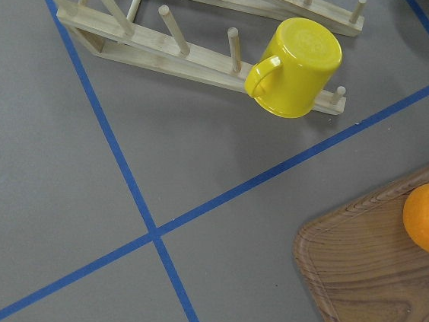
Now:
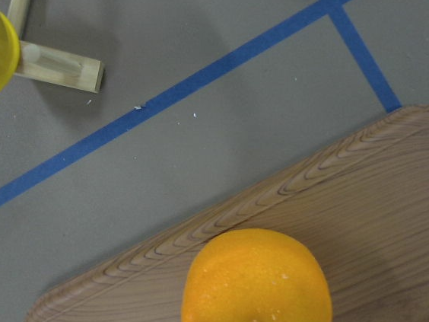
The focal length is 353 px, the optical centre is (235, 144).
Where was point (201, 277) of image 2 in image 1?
[428, 196]
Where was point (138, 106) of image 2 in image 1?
[357, 123]
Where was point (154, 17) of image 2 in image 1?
[365, 77]
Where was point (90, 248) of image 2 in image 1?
[331, 199]
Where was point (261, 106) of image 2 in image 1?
[426, 125]
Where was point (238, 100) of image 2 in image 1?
[413, 121]
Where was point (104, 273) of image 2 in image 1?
[346, 210]
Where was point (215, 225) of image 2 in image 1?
[409, 185]
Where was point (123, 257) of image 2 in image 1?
[355, 203]
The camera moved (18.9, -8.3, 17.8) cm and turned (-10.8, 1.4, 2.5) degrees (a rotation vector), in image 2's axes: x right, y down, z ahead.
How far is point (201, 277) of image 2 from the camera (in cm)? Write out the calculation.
Same point in image 1: (428, 196)
Lens distortion: small
Corrected for the turn = (428, 196) rotated by (10.8, -1.4, -2.5) degrees = (416, 121)
Disparity in x = 416 - 201 = 215 px
Pixels from centre = 416 - 235 = 181 px
Depth = (focal length * move right - pixels from centre * move ahead) / disparity = (353 * 18.9 - 181 * 17.8) / 215 = (6671.7 - 3221.8) / 215 = 3449.9 / 215 = 16.0 cm
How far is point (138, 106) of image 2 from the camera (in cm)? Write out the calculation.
Same point in image 1: (357, 123)
Lens distortion: small
Corrected for the turn = (357, 123) rotated by (10.8, -1.4, -2.5) degrees = (348, 50)
Disparity in x = 348 - 138 = 210 px
Pixels from centre = 348 - 235 = 113 px
Depth = (focal length * move right - pixels from centre * move ahead) / disparity = (353 * 18.9 - 113 * 17.8) / 210 = (6671.7 - 2011.4) / 210 = 4660.3 / 210 = 22.2 cm
